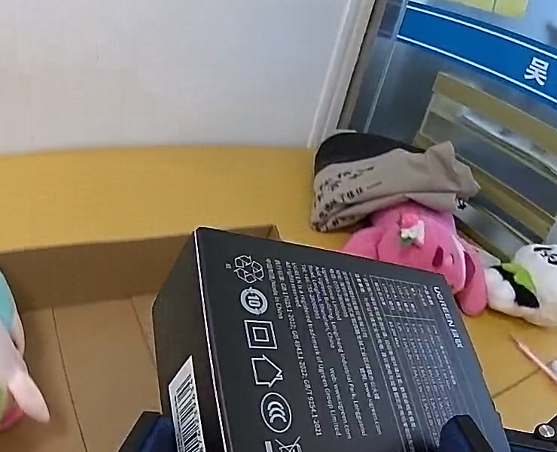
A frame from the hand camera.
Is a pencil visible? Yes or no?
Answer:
Yes.
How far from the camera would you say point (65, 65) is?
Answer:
About 31.2 in.
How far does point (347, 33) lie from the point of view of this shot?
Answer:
About 41.9 in.
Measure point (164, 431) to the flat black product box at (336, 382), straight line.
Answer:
About 1.8 in.
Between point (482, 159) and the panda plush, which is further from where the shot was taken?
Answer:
Point (482, 159).
